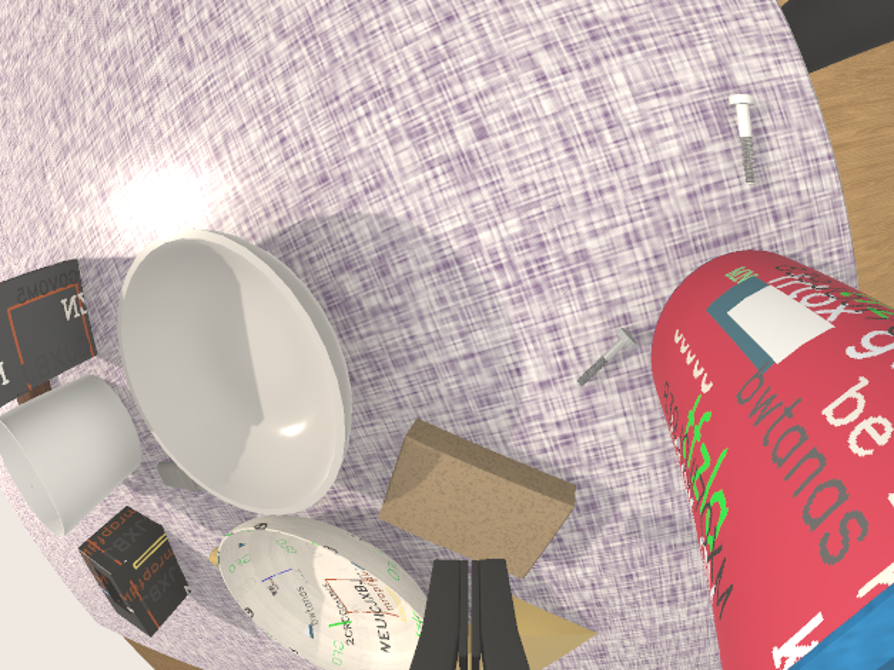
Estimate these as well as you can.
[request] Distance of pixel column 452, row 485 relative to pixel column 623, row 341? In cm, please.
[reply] 8 cm
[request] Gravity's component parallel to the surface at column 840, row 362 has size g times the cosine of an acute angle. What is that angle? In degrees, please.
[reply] 0°
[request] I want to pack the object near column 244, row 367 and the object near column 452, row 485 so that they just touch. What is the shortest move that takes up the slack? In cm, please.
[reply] 2 cm
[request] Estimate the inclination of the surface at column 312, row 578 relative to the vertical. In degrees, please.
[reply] 88°
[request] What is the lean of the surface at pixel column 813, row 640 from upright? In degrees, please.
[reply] 2°
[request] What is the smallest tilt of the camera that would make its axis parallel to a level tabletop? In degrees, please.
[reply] 65°
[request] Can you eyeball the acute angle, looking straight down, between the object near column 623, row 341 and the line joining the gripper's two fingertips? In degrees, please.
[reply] 51°
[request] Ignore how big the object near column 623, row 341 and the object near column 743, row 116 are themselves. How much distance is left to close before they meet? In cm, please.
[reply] 6 cm
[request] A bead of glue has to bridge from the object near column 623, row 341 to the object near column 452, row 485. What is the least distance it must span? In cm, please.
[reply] 4 cm
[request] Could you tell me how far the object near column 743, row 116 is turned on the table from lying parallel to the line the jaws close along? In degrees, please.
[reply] 82°
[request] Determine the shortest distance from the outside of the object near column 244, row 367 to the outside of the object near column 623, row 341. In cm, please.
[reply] 7 cm
